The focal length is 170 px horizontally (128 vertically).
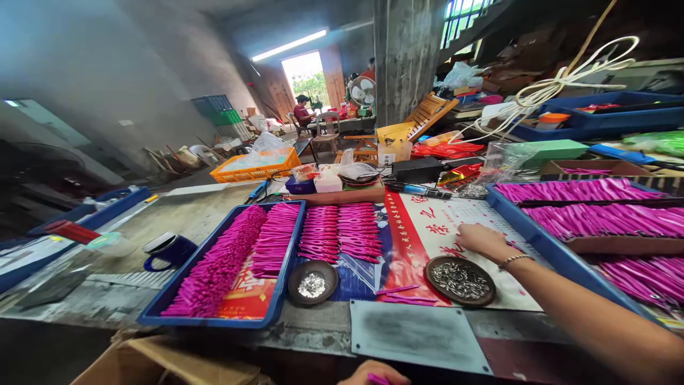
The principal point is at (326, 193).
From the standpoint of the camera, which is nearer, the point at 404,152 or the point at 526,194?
the point at 526,194

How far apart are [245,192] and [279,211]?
0.424 m

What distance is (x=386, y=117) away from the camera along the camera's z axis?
1.616 meters

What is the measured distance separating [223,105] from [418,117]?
4.337 metres

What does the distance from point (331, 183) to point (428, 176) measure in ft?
1.250

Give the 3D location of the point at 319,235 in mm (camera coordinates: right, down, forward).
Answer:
(-20, 168, 503)

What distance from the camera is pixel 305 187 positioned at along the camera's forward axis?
57.9 centimetres

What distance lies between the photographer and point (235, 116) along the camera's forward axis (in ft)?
13.218

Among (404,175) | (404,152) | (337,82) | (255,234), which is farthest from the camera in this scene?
(337,82)

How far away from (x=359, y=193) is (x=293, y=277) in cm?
37.6

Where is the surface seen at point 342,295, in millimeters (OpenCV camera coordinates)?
(36, 298, 370)

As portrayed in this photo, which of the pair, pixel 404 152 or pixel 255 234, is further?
pixel 404 152

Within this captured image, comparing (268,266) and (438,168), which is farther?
(438,168)

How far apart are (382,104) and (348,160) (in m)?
1.484

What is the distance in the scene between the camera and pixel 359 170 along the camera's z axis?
573mm

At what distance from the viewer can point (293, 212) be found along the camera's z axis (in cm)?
57.8

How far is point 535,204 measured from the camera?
415 millimetres

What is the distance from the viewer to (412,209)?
560 millimetres

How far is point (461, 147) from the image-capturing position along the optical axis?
77.6 centimetres

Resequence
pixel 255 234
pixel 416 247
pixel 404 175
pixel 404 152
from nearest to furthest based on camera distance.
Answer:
pixel 416 247, pixel 255 234, pixel 404 175, pixel 404 152

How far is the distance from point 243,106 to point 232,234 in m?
5.400

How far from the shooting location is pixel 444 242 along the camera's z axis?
44.0cm

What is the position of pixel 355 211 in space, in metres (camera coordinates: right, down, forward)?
(0.098, 0.084, 0.571)
